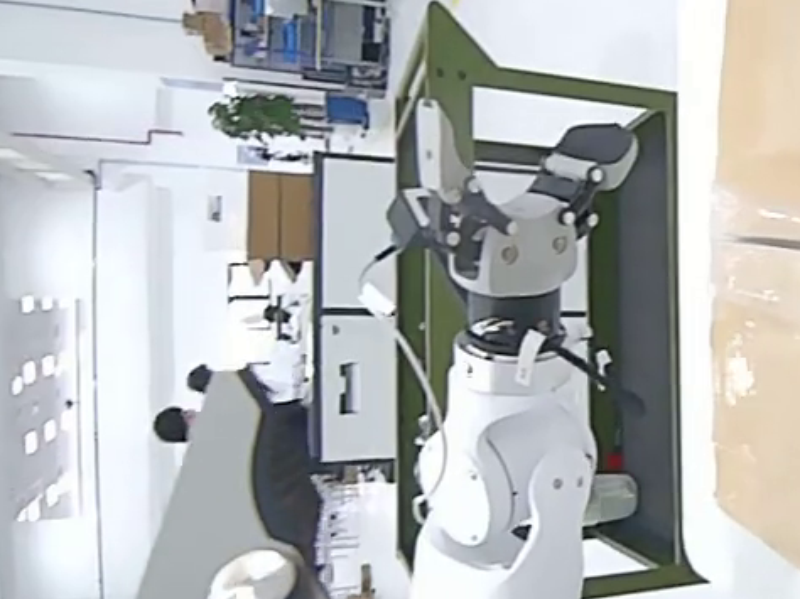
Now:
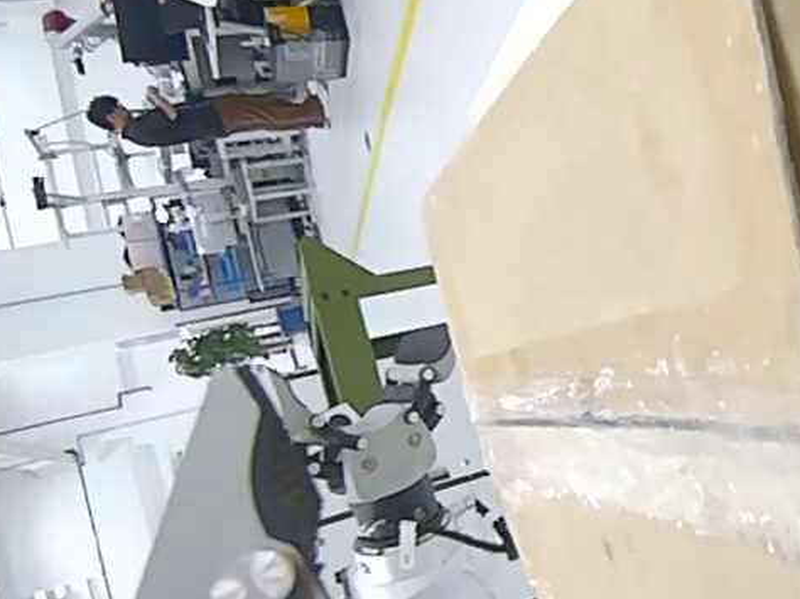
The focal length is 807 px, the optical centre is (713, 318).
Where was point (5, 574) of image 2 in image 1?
[0, 271]
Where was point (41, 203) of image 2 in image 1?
out of view
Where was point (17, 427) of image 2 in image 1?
[44, 133]
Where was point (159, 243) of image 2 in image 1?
out of view
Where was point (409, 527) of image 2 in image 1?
[534, 338]
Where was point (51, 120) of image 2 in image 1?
out of view
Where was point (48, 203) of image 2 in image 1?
out of view
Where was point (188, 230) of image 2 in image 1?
out of view
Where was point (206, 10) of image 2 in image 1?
out of view
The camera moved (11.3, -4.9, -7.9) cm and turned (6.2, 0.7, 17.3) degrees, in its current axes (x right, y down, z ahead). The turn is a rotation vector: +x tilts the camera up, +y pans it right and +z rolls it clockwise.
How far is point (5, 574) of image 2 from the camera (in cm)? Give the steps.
Same point in image 1: (0, 271)
Lens distortion: too large to triangulate
Depth ~ 568.6 cm
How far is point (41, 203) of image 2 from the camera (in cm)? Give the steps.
Same point in image 1: out of view, so can't triangulate
Depth ~ 532.5 cm
